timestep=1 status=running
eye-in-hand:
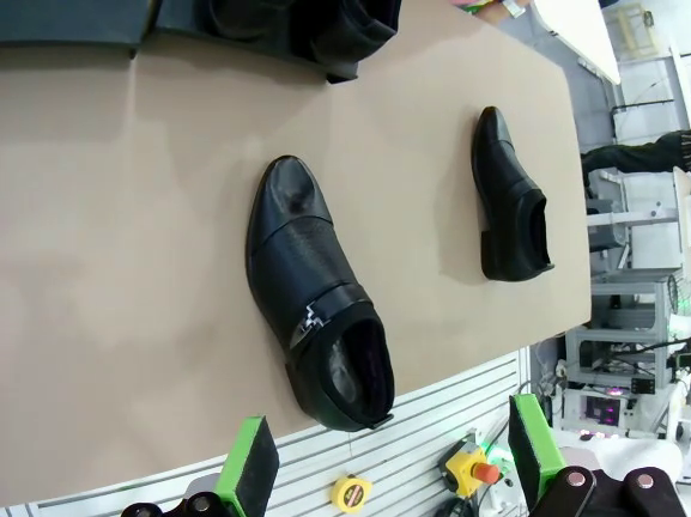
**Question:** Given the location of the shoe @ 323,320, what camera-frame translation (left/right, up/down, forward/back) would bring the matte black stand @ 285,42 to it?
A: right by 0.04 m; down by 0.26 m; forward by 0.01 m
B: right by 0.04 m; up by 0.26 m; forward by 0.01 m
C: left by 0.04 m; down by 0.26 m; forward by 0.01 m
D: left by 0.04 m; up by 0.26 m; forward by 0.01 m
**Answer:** A

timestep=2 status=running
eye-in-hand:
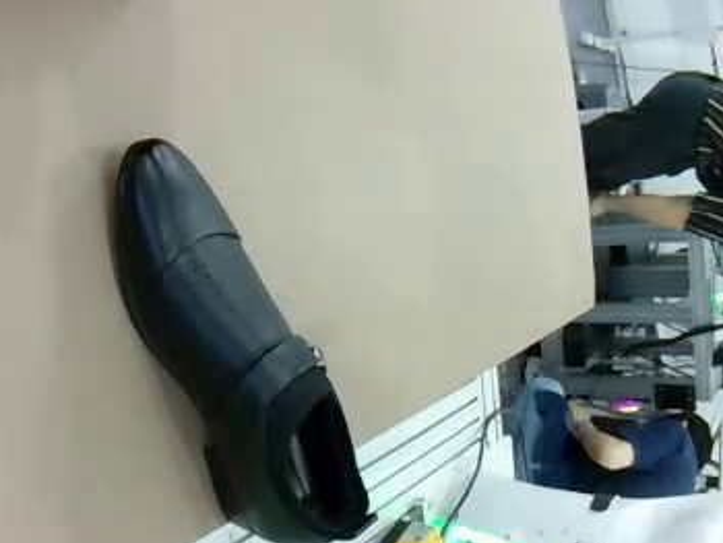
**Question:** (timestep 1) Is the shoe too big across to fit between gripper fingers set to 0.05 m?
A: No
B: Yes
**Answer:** B

